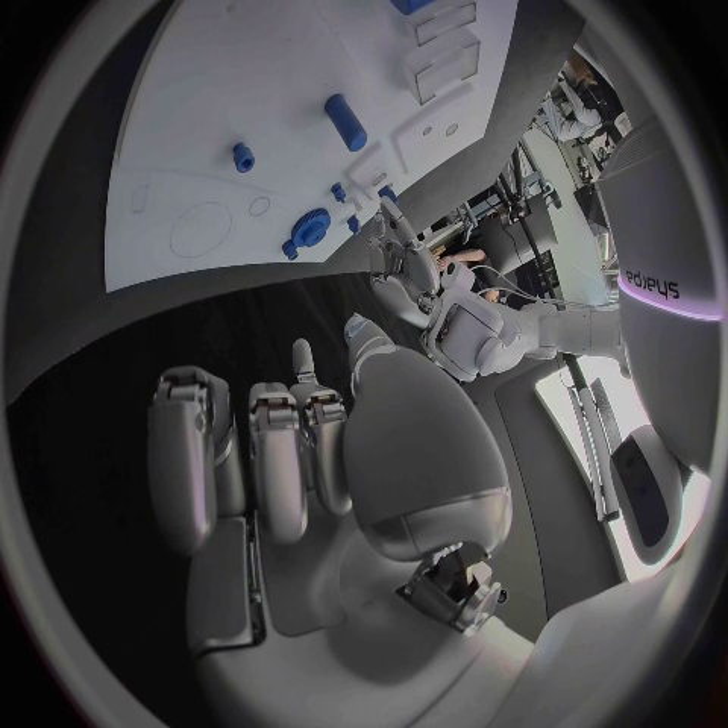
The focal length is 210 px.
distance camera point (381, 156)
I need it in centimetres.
around 19.9 centimetres

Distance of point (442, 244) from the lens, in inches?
around 69.2 inches

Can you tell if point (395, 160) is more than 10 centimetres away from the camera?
yes

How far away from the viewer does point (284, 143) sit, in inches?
around 4.5 inches

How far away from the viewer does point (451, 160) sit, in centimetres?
around 29.5 centimetres

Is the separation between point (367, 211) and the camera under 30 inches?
yes

